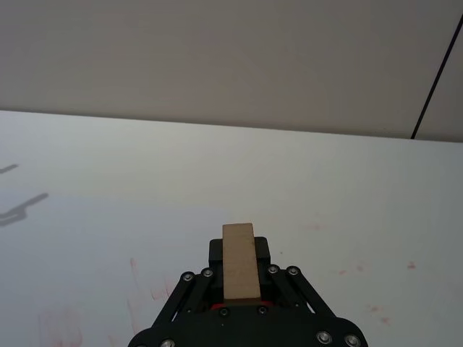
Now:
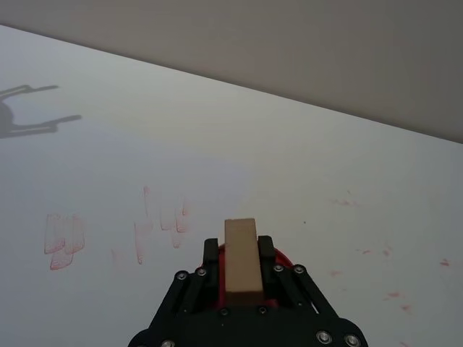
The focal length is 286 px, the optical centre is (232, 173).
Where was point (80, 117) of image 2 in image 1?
[47, 195]
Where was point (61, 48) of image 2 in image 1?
[11, 121]
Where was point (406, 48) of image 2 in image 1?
[341, 68]
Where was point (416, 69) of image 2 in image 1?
[353, 84]
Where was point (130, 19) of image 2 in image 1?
[77, 80]
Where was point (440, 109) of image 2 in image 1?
[381, 114]
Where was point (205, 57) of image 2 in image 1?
[159, 104]
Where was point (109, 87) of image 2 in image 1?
[71, 156]
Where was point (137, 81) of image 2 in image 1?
[98, 143]
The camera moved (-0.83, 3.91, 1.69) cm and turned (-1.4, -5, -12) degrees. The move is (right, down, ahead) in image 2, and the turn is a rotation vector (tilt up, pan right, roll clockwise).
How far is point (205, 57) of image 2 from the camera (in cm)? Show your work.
Same point in image 1: (159, 104)
Lens distortion: small
Without the rotation = (159, 104) rotated by (1.4, 5, 12) degrees = (201, 87)
Parallax in y = 87 - 57 = 30 px
Pixels from centre = 87 - 173 = -86 px
Depth = (focal length * move down - pixels from centre * move ahead) / parallax = (286 * 3.91 - (-86) * 1.69) / 30 = (1118.26 - (-145.34)) / 30 = 1263.6 / 30 = 42.1 cm
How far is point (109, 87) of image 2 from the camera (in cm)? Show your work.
Same point in image 1: (71, 156)
Lens distortion: small
Without the rotation = (71, 156) rotated by (1.4, 5, 12) degrees = (109, 121)
Parallax in y = 121 - 87 = 34 px
Pixels from centre = 121 - 173 = -52 px
Depth = (focal length * move down - pixels from centre * move ahead) / parallax = (286 * 3.91 - (-52) * 1.69) / 34 = (1118.26 - (-87.88)) / 34 = 1206.14 / 34 = 35.5 cm
